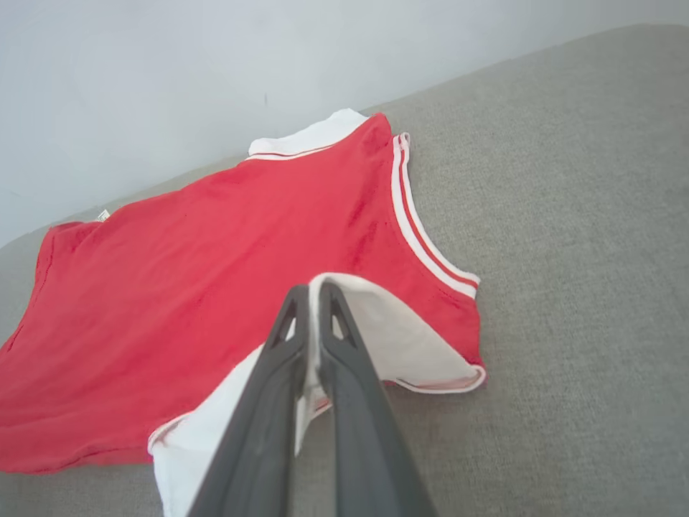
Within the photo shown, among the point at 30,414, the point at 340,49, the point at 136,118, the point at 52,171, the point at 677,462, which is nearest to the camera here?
the point at 677,462

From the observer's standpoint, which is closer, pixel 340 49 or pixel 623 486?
pixel 623 486

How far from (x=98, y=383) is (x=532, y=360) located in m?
0.294

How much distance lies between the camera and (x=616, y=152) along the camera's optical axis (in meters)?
0.240

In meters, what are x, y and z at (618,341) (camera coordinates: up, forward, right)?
(-0.040, 0.167, 0.131)

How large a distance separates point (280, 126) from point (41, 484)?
1.724 ft

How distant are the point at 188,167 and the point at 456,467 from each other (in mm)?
628

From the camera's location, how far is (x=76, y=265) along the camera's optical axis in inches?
14.68

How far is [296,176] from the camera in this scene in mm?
334

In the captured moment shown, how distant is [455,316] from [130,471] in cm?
22.5

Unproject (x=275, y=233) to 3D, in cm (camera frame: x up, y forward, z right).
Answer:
(2.1, 29.2, -5.8)

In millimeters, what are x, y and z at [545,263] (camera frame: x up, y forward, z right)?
(-3, 203, 115)

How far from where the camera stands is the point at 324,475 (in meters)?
0.171

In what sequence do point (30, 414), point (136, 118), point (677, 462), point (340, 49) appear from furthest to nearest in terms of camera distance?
point (136, 118) → point (340, 49) → point (30, 414) → point (677, 462)

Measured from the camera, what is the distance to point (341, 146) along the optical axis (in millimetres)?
334

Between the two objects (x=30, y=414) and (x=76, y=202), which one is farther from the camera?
(x=76, y=202)

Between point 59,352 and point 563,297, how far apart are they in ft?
1.260

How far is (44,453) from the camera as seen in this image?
218mm

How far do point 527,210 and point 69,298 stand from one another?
41.8 centimetres

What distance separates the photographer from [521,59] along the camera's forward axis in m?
0.385

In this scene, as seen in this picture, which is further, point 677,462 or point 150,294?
point 150,294

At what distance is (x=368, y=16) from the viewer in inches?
18.35

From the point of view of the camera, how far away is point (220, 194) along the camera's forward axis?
0.360 meters
